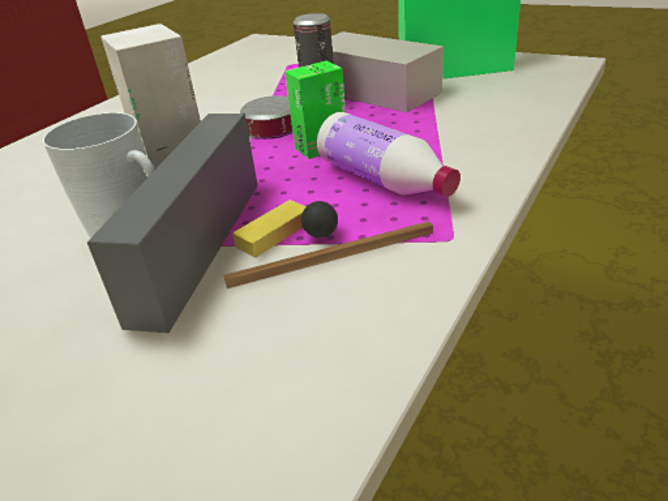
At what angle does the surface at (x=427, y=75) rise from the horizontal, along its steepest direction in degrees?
90
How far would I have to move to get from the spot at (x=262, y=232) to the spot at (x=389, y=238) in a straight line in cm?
12.6
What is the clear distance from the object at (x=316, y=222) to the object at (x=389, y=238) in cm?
2.1
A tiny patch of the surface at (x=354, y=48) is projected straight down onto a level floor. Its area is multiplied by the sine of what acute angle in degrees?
88
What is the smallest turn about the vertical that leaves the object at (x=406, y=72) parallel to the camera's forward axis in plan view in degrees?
45
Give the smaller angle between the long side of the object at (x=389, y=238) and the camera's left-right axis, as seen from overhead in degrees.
19
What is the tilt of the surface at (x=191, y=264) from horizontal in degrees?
90
